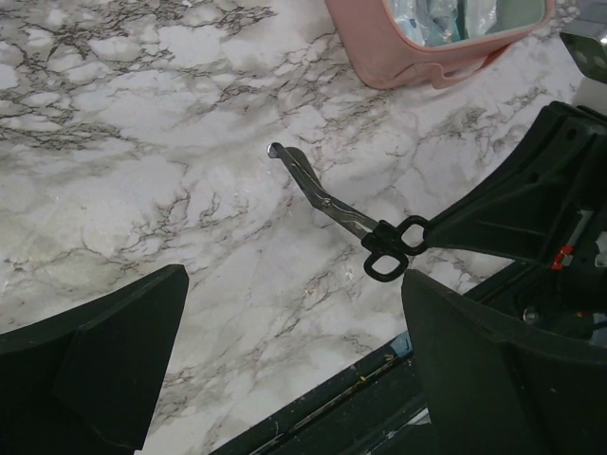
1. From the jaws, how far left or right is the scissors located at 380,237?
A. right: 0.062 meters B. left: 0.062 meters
A
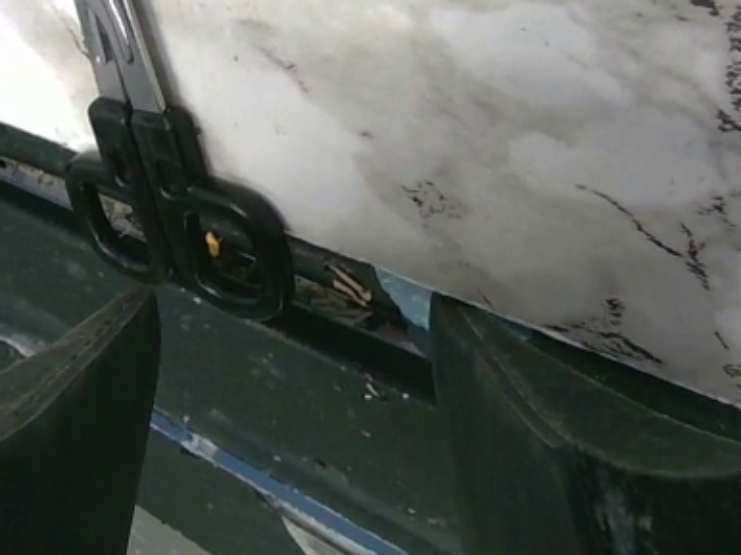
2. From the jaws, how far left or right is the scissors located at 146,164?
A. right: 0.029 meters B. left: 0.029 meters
B
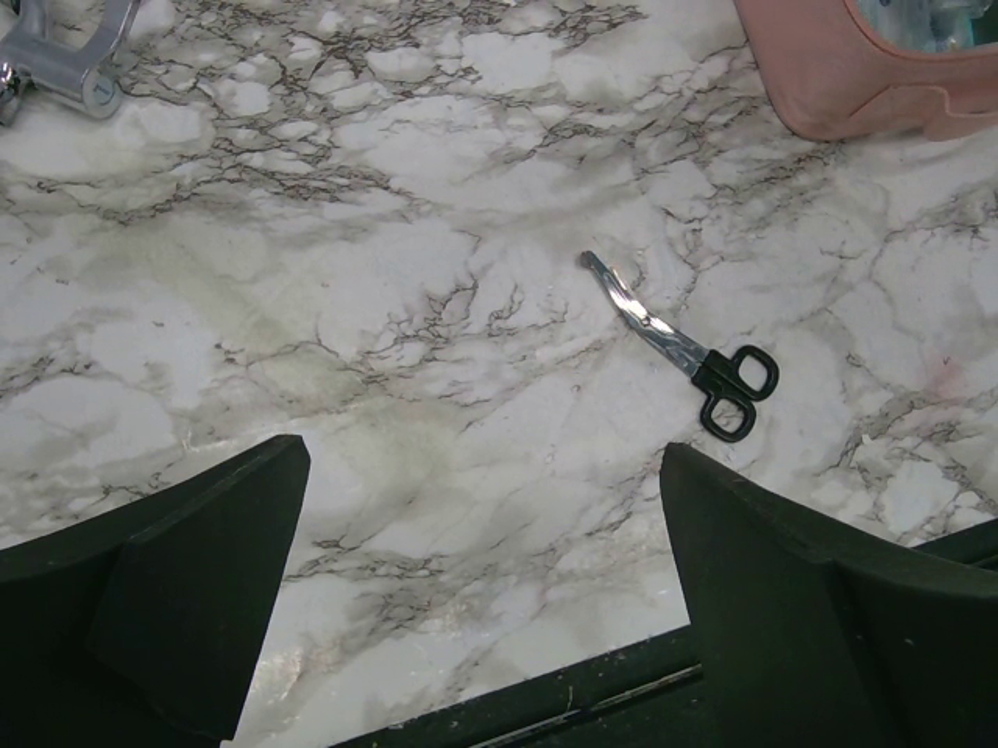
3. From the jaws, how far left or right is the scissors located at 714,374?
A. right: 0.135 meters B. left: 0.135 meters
A
